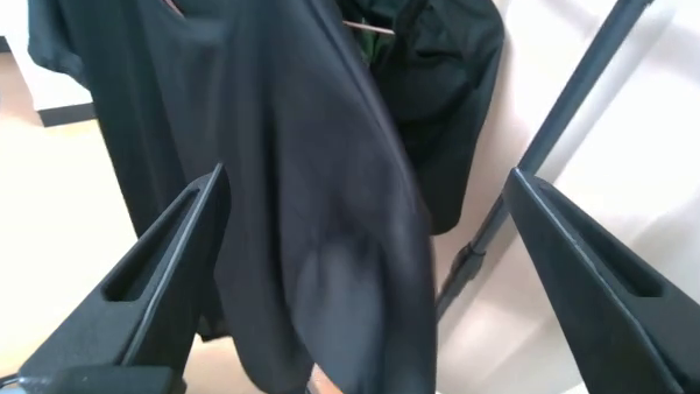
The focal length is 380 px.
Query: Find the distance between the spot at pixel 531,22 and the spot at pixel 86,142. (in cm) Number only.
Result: 166.3
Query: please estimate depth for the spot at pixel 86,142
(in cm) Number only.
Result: 151.8
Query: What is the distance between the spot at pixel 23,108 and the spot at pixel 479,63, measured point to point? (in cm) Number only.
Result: 193.2
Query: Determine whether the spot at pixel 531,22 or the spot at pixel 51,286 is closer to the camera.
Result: spot at pixel 531,22
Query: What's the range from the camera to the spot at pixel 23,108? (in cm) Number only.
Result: 159.5
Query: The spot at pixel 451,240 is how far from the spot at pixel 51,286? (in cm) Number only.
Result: 116.1
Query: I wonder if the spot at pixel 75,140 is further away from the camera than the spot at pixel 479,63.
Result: Yes
